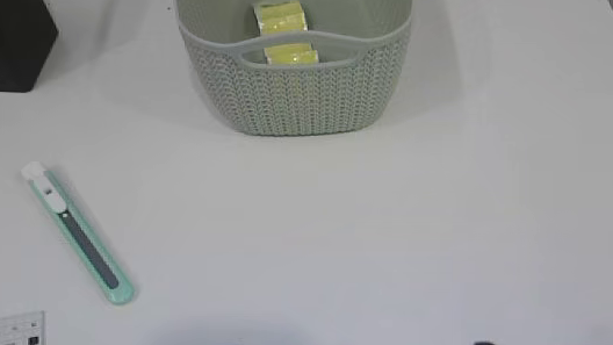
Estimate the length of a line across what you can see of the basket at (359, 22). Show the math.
Physical size ≈ 13.4 cm
Edge pixels: (192, 60), (403, 60)
Apparent size = 403 - 192 = 211 px
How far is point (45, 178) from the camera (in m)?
0.378
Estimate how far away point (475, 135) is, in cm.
42.6
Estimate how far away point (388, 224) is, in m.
0.381
